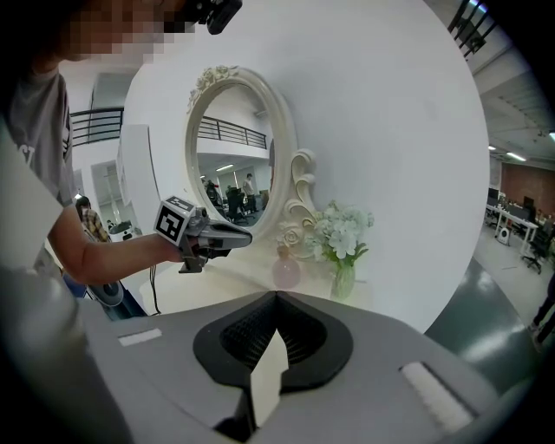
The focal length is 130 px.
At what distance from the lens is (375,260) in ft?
1.118

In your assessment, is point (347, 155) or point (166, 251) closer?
point (166, 251)

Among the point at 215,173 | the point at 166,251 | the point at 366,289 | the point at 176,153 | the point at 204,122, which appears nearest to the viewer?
the point at 166,251

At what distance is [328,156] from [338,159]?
27mm

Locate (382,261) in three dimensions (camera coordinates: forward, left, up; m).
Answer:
(0.330, -0.323, -0.112)

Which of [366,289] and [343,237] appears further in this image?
[366,289]

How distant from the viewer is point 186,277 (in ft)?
1.900

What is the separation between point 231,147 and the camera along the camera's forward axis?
371.0 cm

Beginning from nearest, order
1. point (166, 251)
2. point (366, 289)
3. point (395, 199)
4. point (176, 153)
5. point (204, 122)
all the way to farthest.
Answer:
point (166, 251) → point (395, 199) → point (366, 289) → point (176, 153) → point (204, 122)

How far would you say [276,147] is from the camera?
1.040 feet

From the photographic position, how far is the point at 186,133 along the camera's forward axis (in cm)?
45.3

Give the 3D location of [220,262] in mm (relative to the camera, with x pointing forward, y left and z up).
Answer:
(575, 266, -176)

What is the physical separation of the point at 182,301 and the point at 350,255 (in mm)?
642

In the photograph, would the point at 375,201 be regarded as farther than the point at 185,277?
No

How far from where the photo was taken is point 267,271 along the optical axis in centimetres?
46.0

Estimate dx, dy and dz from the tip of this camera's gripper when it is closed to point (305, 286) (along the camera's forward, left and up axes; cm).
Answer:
(24.1, -8.7, -12.2)

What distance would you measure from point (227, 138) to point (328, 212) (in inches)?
176.93

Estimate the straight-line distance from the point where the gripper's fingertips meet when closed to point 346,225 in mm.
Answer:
195

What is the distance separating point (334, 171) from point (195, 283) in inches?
28.21

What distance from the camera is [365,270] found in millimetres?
369

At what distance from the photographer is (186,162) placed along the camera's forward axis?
0.515 meters

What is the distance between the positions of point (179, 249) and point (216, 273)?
413 millimetres

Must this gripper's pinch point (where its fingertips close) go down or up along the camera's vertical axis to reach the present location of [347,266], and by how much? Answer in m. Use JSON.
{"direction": "down", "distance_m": 0.048}

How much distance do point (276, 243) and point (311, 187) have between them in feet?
0.725

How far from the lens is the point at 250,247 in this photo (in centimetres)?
54.4

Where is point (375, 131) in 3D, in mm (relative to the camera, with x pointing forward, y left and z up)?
(233, -236, 226)

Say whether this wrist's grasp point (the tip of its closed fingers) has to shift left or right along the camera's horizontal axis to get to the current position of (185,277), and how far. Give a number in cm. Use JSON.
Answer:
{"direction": "left", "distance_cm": 47.3}
